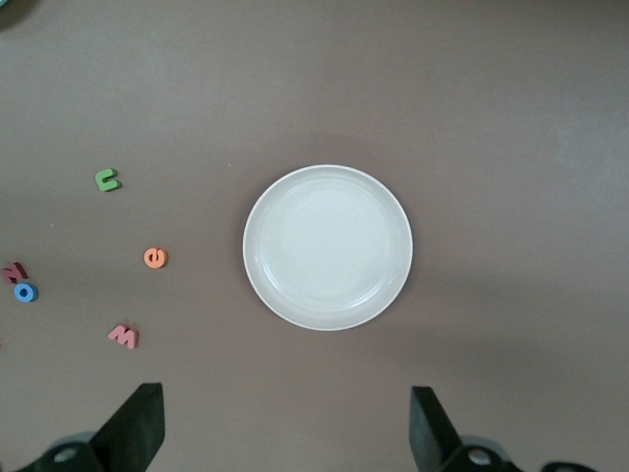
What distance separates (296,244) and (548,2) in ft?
1.27

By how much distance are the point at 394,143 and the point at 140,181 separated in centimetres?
30.9

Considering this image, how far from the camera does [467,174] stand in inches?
19.36

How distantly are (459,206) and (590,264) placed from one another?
17.7 centimetres

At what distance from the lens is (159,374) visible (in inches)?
21.93

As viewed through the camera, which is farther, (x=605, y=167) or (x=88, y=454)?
(x=605, y=167)

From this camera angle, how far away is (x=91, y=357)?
55.8 cm

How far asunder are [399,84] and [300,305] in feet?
0.94

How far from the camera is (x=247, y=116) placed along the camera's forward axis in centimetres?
49.4

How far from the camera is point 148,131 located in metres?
0.50

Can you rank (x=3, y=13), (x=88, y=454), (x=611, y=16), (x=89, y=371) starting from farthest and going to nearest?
(x=89, y=371) > (x=3, y=13) > (x=611, y=16) > (x=88, y=454)

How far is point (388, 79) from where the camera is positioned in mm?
479

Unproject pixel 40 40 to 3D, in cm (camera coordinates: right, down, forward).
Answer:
(-32.0, -22.8, 49.3)

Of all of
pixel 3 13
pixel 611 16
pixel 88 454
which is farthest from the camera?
pixel 3 13

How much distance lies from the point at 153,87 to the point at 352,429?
49.9 centimetres

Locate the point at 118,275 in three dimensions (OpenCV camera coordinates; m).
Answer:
(-0.250, 0.050, 0.536)

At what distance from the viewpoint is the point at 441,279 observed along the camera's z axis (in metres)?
0.51

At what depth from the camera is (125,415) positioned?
0.410ft

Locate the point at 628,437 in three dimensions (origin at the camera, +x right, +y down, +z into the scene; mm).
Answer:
(410, 263, 535)

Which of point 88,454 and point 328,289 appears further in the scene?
point 328,289

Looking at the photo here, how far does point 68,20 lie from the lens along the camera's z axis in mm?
487

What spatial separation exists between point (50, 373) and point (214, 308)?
251mm
